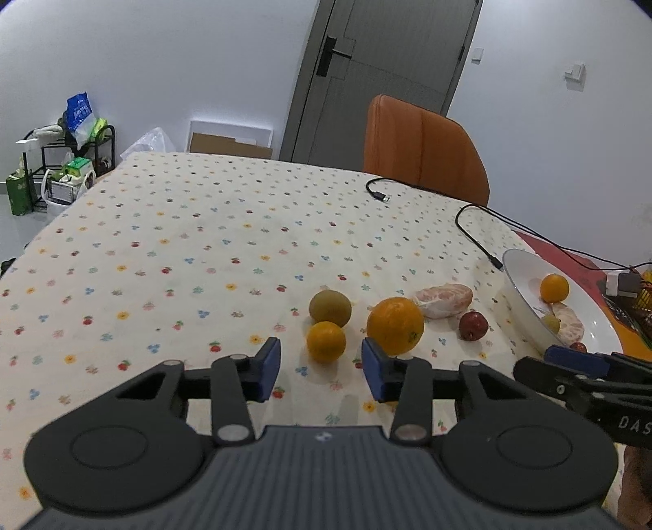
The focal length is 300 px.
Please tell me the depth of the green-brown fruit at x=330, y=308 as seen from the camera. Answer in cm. 19.8 cm.
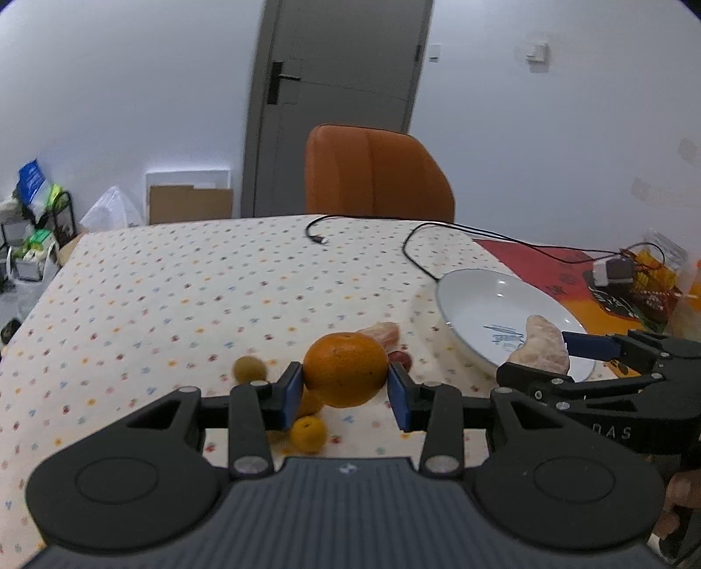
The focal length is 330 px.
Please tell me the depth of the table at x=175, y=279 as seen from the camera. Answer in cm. 34.9 cm.
